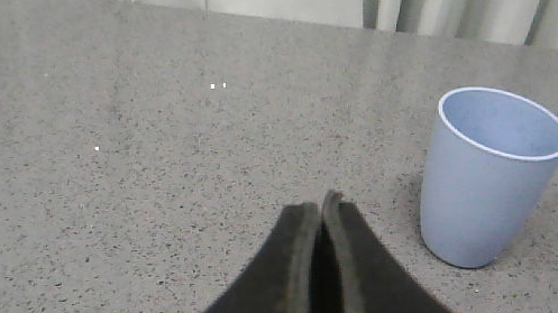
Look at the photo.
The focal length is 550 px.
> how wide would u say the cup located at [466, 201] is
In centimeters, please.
7.0 centimeters
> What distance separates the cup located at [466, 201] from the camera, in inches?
13.1 inches
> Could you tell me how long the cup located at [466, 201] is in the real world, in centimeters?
11.9 centimeters
